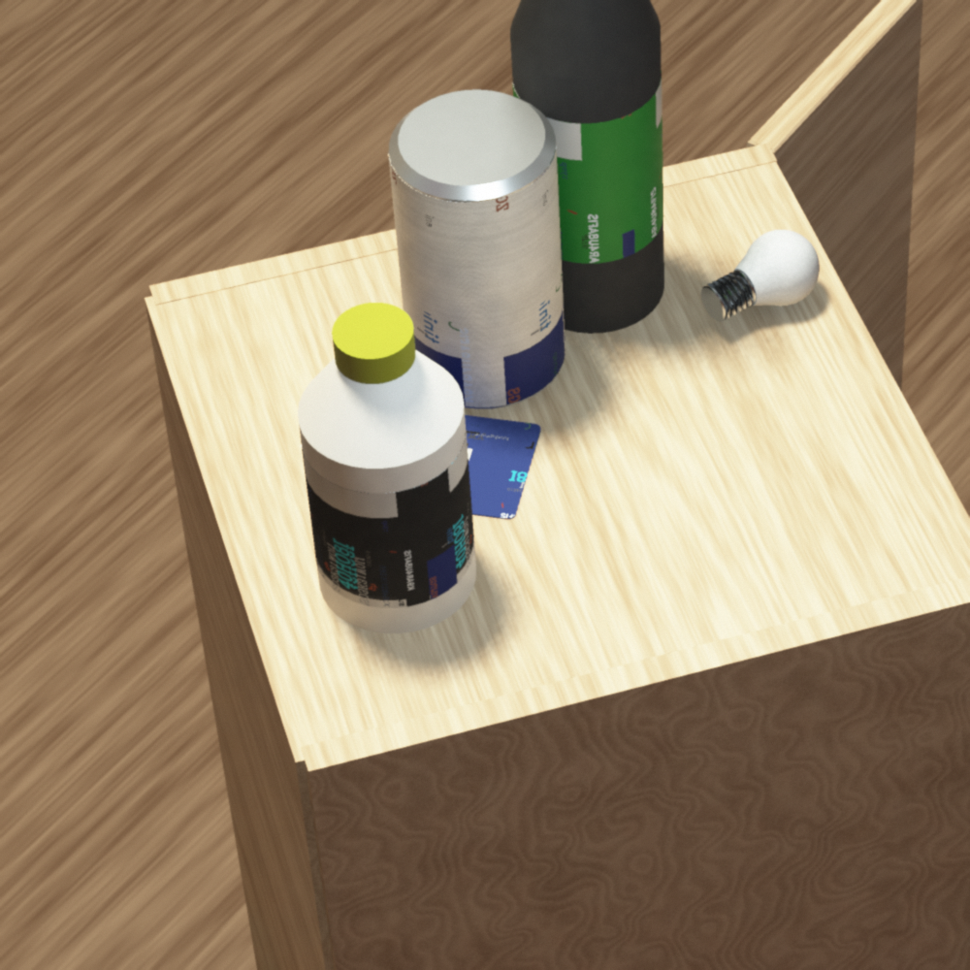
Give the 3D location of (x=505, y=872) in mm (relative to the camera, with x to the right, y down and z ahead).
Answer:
(8, 154, 1341)

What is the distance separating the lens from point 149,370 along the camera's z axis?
7.034ft

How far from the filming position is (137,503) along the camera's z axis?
2063 millimetres

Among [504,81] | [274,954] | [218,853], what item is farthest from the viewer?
[504,81]

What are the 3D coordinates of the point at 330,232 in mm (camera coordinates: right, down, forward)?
(-102, -167, 2226)

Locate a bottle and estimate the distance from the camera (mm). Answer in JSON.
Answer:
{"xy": [387, 477], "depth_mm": 1246}

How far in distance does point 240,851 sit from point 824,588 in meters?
0.491

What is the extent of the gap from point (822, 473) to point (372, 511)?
0.203 m

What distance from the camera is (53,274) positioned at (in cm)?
221.1

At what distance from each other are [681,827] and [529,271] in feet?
0.759

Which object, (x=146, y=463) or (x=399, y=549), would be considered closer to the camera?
(x=399, y=549)

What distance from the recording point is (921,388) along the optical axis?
2.098 m

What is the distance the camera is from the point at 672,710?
1.299 meters

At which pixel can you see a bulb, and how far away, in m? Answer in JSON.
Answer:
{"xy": [765, 275], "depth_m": 1.403}

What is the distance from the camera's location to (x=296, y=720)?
1.281 metres

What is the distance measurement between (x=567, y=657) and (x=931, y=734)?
16.4 cm

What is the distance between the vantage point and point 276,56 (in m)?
2.356

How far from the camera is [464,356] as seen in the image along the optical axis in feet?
4.479

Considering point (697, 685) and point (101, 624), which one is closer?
point (697, 685)
